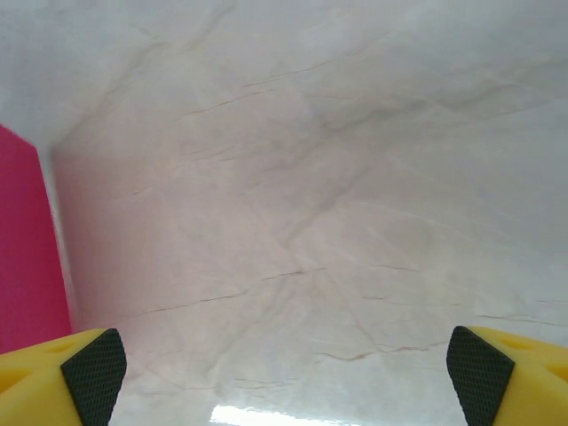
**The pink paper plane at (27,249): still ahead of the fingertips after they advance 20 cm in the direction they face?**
nope

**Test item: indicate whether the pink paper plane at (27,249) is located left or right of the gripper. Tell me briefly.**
My answer: left.

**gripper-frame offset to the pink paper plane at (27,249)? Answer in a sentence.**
It's 16.0 cm left, 4.2 cm down and 11.5 cm forward in the gripper's frame.

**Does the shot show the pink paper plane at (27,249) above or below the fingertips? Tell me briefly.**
The pink paper plane at (27,249) appears above the fingertips in the shot.

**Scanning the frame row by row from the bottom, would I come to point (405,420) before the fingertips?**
Yep.

